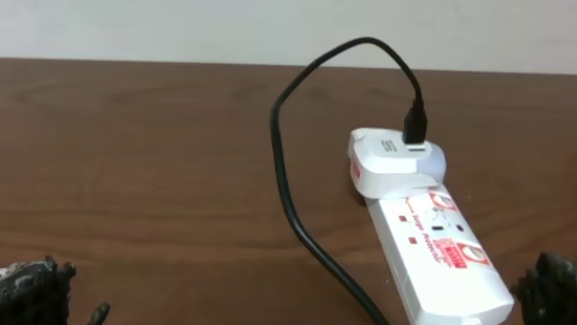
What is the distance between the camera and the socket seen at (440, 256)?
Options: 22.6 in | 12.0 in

12.0 in

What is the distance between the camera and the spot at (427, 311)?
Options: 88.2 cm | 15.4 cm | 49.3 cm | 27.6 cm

27.6 cm

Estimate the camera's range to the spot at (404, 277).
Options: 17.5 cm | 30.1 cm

30.1 cm

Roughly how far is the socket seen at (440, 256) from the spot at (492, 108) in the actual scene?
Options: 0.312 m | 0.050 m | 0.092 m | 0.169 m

0.312 m

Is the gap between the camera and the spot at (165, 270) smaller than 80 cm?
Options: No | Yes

Yes

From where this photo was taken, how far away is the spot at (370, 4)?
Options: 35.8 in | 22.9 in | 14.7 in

22.9 in

